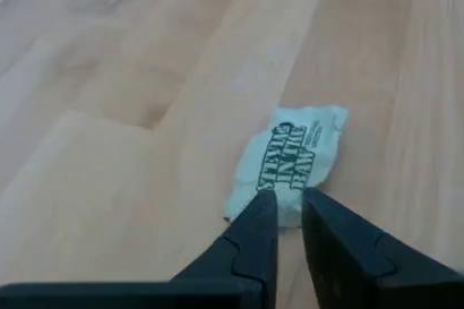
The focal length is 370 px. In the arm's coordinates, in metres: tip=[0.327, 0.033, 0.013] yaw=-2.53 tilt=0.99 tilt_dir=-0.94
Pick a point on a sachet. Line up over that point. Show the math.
Sachet: at (290, 161)
Where the gripper would land: (283, 231)
Offset right in the picture: about 0.004 m
Offset up in the picture: about 0.023 m
Picture right, in the arm's axes = (cos(yaw), sin(yaw)) = (cos(-2.53), sin(-2.53)) = (-0.819, -0.574)
Picture up, in the arm's axes = (-sin(yaw), cos(yaw)) = (0.574, -0.819)
Move = offset right * picture right + offset up * picture up = 0.004 * (-0.819, -0.574) + 0.023 * (0.574, -0.819) = (0.010, -0.021) m
New position = tip + move = (0.327, 0.033) + (0.010, -0.021) = (0.337, 0.012) m
Length of the move = sqrt(0.010^2 + (-0.021)^2) = 0.023 m
Lined up to begin with (within 0.02 m)? 0.023 >= 0.02, so no
